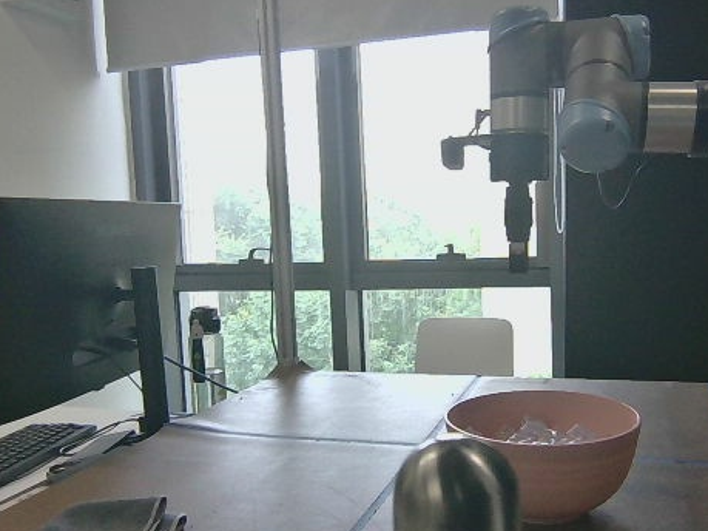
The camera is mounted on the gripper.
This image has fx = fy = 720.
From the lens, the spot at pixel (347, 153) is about 284 cm away.
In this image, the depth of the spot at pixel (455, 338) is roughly 244 cm.
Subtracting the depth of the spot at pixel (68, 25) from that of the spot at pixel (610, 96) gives -196 cm.
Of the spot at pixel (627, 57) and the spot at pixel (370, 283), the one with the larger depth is the spot at pixel (370, 283).
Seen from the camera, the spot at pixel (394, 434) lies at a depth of 100 cm.
